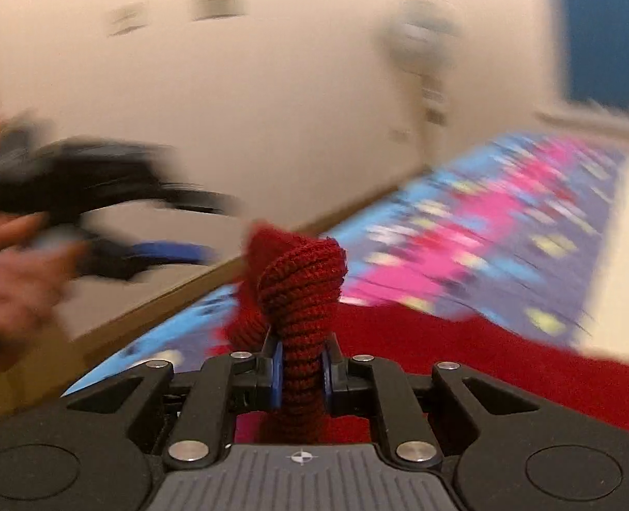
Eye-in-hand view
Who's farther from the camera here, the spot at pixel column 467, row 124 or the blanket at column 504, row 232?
The spot at pixel column 467, row 124.
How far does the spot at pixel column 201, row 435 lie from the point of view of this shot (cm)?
6.1 cm.
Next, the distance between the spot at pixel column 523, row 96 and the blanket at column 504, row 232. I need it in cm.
156.7 cm.
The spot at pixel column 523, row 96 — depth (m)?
1.749 m.
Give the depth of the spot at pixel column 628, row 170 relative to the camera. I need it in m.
0.919 m.
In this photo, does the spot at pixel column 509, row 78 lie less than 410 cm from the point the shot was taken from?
Yes.
